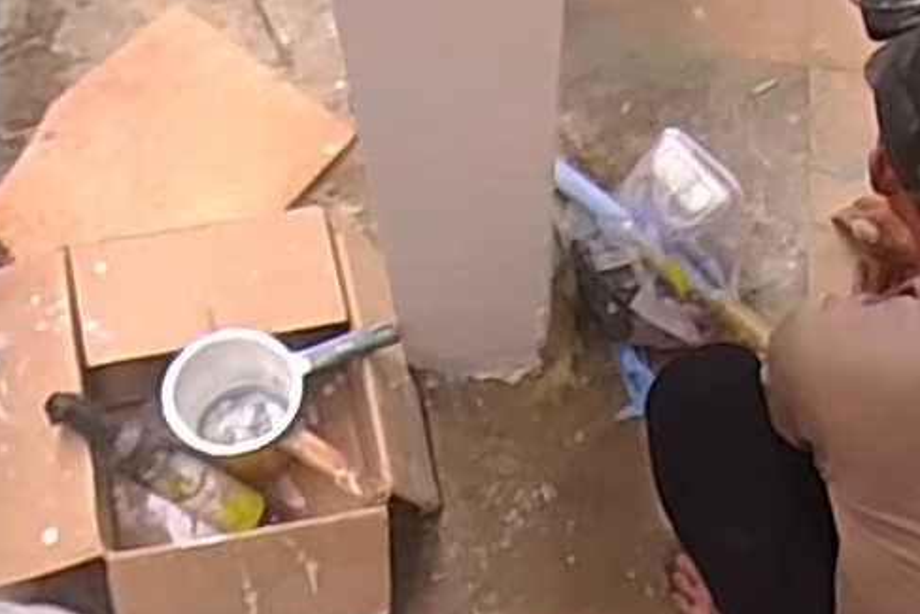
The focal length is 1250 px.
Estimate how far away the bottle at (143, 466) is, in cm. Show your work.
Endpoints: (61, 392), (242, 532)
Actual size ≈ 23.9 cm
Size in the image = √((242 − 61)² + (532 − 392)²) = 229 px
Depth = focal length × actual size ÷ size in the image = 1250 × 23.9 ÷ 229 = 130.5 cm
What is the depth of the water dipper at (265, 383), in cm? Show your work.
Endpoints: (185, 347), (399, 339)
Actual size ≈ 24.1 cm
Size in the image = √((399 − 185)² + (347 − 339)²) = 214 px
Depth = focal length × actual size ÷ size in the image = 1250 × 24.1 ÷ 214 = 140.8 cm
